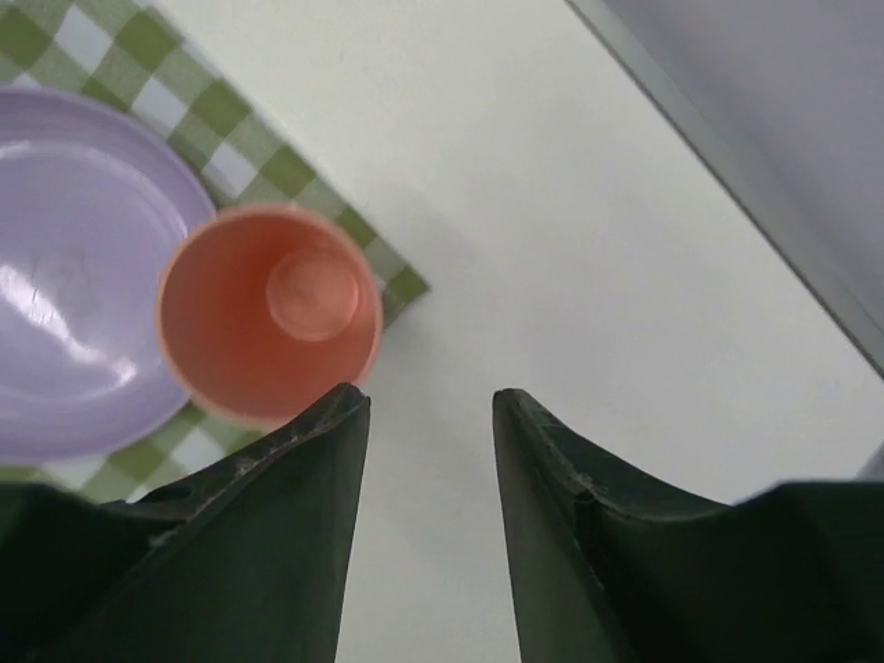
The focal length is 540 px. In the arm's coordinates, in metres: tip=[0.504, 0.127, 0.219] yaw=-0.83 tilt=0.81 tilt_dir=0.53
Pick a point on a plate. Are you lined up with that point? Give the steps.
Plate: at (100, 203)
Going straight down, the gripper lands at: (368, 330)
Offset right in the picture ≈ -0.152 m
Offset up in the picture ≈ 0.075 m
Picture right, in the arm's axes = (cos(yaw), sin(yaw)) = (cos(-0.83), sin(-0.83)) = (0.675, -0.738)
Picture up, in the arm's axes = (-sin(yaw), cos(yaw)) = (0.738, 0.675)
Move = offset right × picture right + offset up × picture up = -0.152 × (0.675, -0.738) + 0.075 × (0.738, 0.675) = (-0.047, 0.163) m
Goal = tip + move = (0.504, 0.127) + (-0.047, 0.163) = (0.457, 0.290) m
Distance to move = √((-0.047)² + 0.163²) = 0.170 m
Lined up (within 0.02 m)? 0.170 ≥ 0.02, so no
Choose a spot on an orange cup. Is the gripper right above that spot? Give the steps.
Orange cup: at (268, 300)
Going straight down, the gripper lands at: (368, 330)
Offset right in the picture ≈ -0.061 m
Offset up in the picture ≈ 0.019 m
Picture right, in the arm's axes = (cos(yaw), sin(yaw)) = (cos(-0.83), sin(-0.83)) = (0.675, -0.738)
Picture up, in the arm's axes = (-sin(yaw), cos(yaw)) = (0.738, 0.675)
Move = offset right × picture right + offset up × picture up = -0.061 × (0.675, -0.738) + 0.019 × (0.738, 0.675) = (-0.027, 0.058) m
Goal = tip + move = (0.504, 0.127) + (-0.027, 0.058) = (0.477, 0.185) m
Distance to move = √((-0.027)² + 0.058²) = 0.064 m
Lined up (within 0.02 m)? 0.064 ≥ 0.02, so no
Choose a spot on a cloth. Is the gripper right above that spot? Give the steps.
Cloth: at (115, 51)
Going straight down, the gripper lands at: (368, 330)
Offset right in the picture ≈ -0.140 m
Offset up in the picture ≈ 0.159 m
Picture right, in the arm's axes = (cos(yaw), sin(yaw)) = (cos(-0.83), sin(-0.83)) = (0.675, -0.738)
Picture up, in the arm's axes = (-sin(yaw), cos(yaw)) = (0.738, 0.675)
Move = offset right × picture right + offset up × picture up = -0.140 × (0.675, -0.738) + 0.159 × (0.738, 0.675) = (0.023, 0.211) m
Goal = tip + move = (0.504, 0.127) + (0.023, 0.211) = (0.527, 0.338) m
Distance to move = √(0.023² + 0.211²) = 0.212 m
Lined up (within 0.02 m)? 0.212 ≥ 0.02, so no
